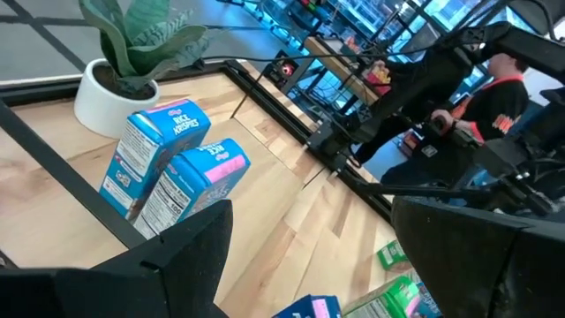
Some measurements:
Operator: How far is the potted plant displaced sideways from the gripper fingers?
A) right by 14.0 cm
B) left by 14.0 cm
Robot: B)
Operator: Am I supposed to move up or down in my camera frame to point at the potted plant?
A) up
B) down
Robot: A)
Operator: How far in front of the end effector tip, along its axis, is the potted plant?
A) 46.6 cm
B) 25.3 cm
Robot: B)
